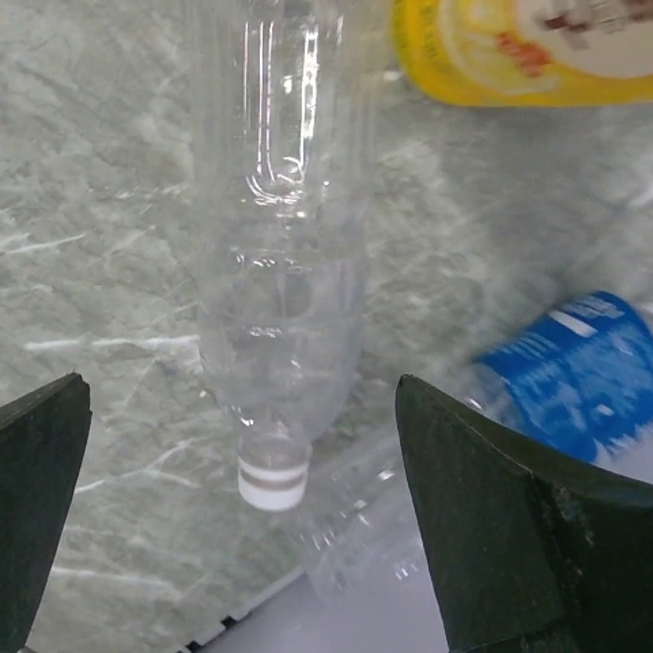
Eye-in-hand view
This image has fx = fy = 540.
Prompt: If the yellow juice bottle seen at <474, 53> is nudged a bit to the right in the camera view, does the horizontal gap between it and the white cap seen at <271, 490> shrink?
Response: No

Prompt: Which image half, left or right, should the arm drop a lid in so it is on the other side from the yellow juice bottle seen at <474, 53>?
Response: Left

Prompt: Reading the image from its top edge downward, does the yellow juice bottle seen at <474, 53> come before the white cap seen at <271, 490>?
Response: Yes

